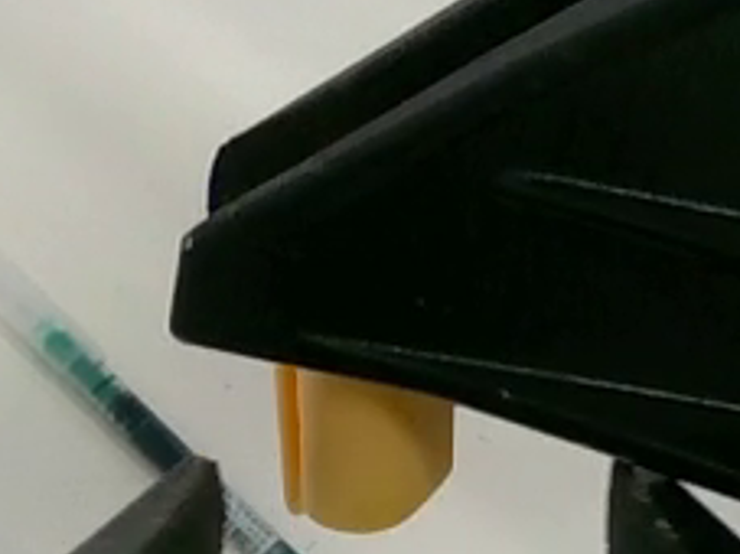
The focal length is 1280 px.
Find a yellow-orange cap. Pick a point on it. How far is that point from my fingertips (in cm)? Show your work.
Where the fingertips would meet: at (405, 485), depth ≈ 14.9 cm
Yellow-orange cap: at (363, 448), depth ≈ 14.8 cm
Forward = object depth − fingertip depth = 14.8 − 14.9 = -0.1 cm
Right of the fingertips ≈ -0.5 cm
Down from the fingertips ≈ -0.4 cm
Total distance = √(forward² + right² + down²) = √((-0.1)² + (-0.5)² + (-0.4)²) = 0.6 cm
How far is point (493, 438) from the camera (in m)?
0.42
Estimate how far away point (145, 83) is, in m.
0.43
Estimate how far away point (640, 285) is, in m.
0.13
